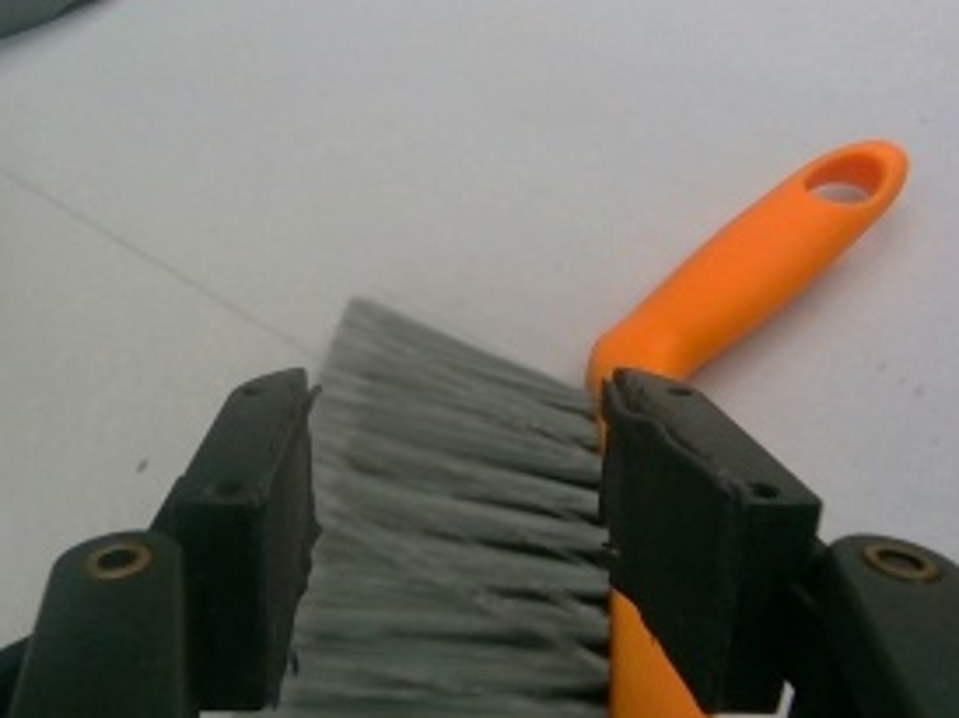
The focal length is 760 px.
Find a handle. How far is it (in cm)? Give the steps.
Position in the image: (775, 246)
Edges: (718, 236), (775, 307)
Span in pixels = √((775 − 718)² + (307 − 236)²) = 91 px
Physical span ≈ 2.2 cm
Distance = focal length × physical span ÷ span in pixels = 760 × 2.2 ÷ 91 = 18.4 cm
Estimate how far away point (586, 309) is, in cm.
19.6
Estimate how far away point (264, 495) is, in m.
0.073
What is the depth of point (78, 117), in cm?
27.0
